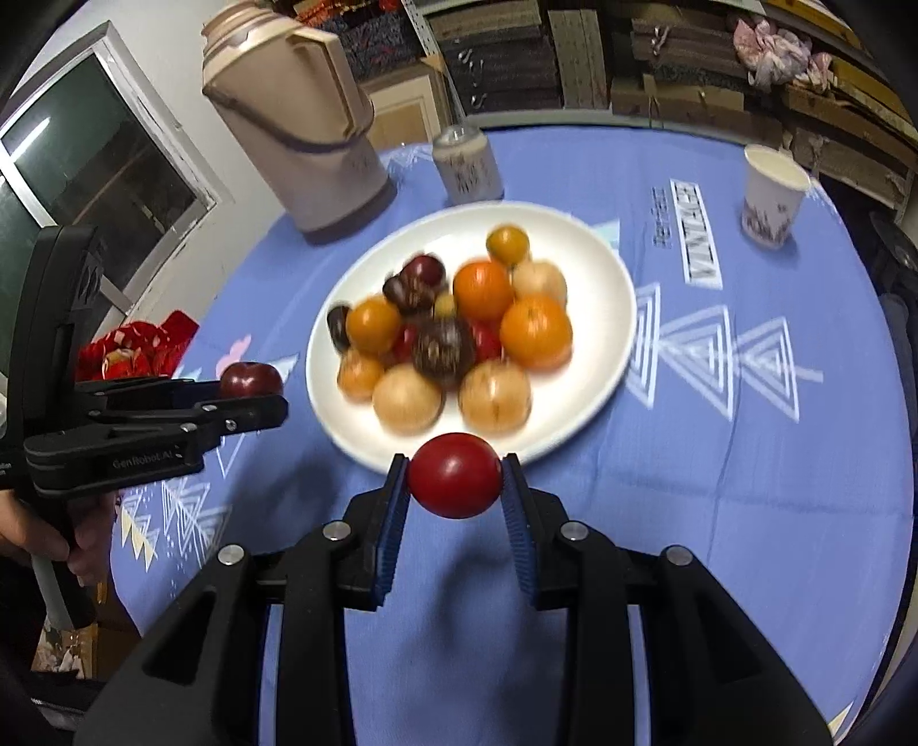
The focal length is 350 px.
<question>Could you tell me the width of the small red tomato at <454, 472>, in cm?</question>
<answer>2.9 centimeters</answer>
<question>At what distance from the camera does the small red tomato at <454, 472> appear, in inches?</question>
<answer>4.0 inches</answer>
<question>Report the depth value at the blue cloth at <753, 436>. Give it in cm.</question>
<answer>16.5 centimeters</answer>
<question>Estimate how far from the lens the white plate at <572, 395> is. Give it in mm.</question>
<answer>213 millimeters</answer>
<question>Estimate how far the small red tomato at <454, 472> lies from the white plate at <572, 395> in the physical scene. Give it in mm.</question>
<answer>135 millimeters</answer>
